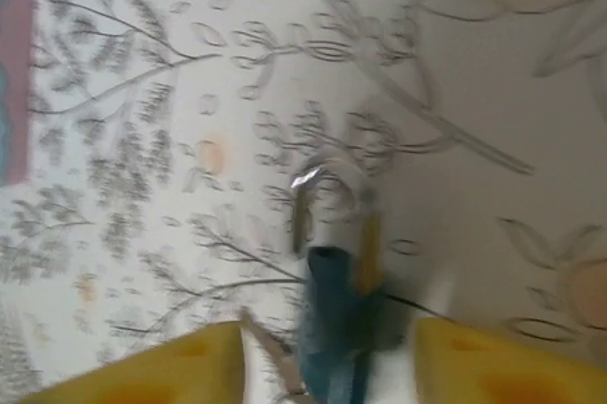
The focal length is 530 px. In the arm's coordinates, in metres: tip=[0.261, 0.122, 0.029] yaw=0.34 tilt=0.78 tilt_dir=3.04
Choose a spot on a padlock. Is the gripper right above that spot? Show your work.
Padlock: pixel (344, 298)
Where the gripper would land: (351, 331)
Gap right in the picture ≈ -0.002 m
Gap up in the picture ≈ 0.006 m
Picture right, in the arm's axes = (cos(yaw), sin(yaw)) = (cos(0.34), sin(0.34)) = (0.943, 0.333)
Picture up, in the arm's axes = (-sin(yaw), cos(yaw)) = (-0.333, 0.943)
Move = gap right * picture right + gap up * picture up = -0.002 * (0.943, 0.333) + 0.006 * (-0.333, 0.943) = (-0.004, 0.005) m
New position = tip + move = (0.261, 0.122) + (-0.004, 0.005) = (0.257, 0.127) m
Length of the move = sqrt((-0.004)^2 + 0.005^2) = 0.006 m
Lined up (within 0.02 m)? 0.006 < 0.02, so yes
